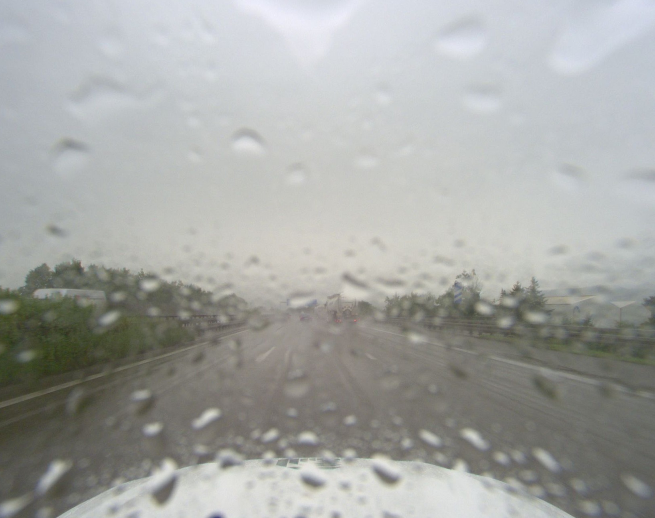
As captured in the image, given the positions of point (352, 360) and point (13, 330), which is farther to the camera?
point (352, 360)

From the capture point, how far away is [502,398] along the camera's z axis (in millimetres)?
6520

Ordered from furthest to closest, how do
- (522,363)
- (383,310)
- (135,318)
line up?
(383,310) → (135,318) → (522,363)

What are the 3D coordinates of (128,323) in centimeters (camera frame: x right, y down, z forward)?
(-770, 248, 1442)

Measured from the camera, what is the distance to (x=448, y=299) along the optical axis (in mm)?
29424

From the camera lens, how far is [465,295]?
95.8 feet

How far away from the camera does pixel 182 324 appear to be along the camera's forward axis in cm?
2012

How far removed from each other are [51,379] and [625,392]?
476 inches

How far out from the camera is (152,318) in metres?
19.1

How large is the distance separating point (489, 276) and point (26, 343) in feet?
90.5

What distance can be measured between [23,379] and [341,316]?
114 ft

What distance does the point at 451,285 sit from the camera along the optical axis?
2946cm

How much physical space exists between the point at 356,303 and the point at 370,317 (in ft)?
6.87

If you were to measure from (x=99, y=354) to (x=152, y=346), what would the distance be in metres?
4.52

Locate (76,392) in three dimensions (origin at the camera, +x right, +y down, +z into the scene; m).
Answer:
(-6.69, 3.50, 9.60)

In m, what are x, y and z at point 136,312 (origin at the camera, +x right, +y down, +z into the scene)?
(-9.56, 2.67, 18.68)

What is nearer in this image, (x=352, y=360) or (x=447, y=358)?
(x=447, y=358)

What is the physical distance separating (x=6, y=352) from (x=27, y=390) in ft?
3.04

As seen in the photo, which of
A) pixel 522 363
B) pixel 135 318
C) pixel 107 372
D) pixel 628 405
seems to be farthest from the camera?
pixel 135 318

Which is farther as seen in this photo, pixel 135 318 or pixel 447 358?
pixel 447 358

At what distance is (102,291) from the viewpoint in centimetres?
5406

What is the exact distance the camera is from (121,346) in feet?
41.4

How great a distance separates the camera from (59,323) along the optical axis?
10.0 m
